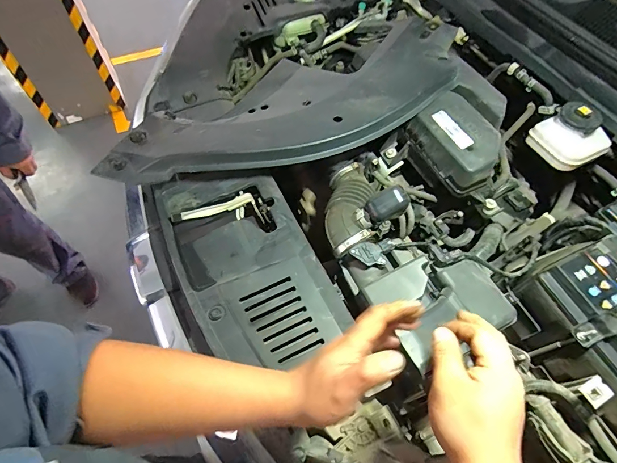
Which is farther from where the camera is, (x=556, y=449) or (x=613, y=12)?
(x=613, y=12)

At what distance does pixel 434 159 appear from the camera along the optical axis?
2.248 ft

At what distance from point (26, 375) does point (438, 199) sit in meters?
0.705

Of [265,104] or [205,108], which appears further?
[205,108]

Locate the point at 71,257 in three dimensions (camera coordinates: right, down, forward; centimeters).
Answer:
(-97.7, 10.6, 143.5)

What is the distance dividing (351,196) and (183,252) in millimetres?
319

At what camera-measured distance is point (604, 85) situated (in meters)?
0.689

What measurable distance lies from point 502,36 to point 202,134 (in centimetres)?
72.6

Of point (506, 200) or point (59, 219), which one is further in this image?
point (59, 219)

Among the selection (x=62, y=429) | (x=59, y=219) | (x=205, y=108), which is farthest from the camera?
(x=59, y=219)

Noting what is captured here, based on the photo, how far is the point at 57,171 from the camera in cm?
173.9

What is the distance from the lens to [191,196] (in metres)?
0.677

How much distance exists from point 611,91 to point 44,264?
5.451 feet

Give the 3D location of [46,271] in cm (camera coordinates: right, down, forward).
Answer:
(-95.4, 14.6, 127.0)

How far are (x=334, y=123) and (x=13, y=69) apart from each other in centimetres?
173.8

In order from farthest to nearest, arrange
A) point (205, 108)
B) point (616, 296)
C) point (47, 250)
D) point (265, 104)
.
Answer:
point (47, 250) → point (205, 108) → point (265, 104) → point (616, 296)

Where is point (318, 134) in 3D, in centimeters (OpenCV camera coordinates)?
(1.9, -17.9, 64.3)

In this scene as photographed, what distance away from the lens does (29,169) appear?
924 millimetres

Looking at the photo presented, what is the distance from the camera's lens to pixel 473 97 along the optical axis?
28.19 inches

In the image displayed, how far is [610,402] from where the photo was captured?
0.502 meters

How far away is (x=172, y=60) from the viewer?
836mm

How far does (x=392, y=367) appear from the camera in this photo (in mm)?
304

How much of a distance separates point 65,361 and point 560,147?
32.44 inches
